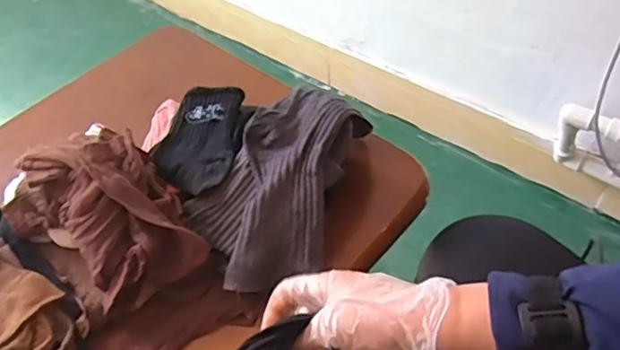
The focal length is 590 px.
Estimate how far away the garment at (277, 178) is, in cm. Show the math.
Edge pixels: (358, 111), (223, 286)
True size ≈ 21.3 cm
Size in the image = √((358 - 223)² + (286 - 111)²) = 221 px
Depth = focal length × true size / size in the image = 590 × 21.3 / 221 = 56.9 cm
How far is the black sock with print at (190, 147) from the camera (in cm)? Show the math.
Edge pixels: (236, 87), (173, 186)
True size ≈ 12.3 cm
Size in the image = √((236 - 173)² + (186 - 87)²) = 117 px
Depth = focal length × true size / size in the image = 590 × 12.3 / 117 = 62.0 cm
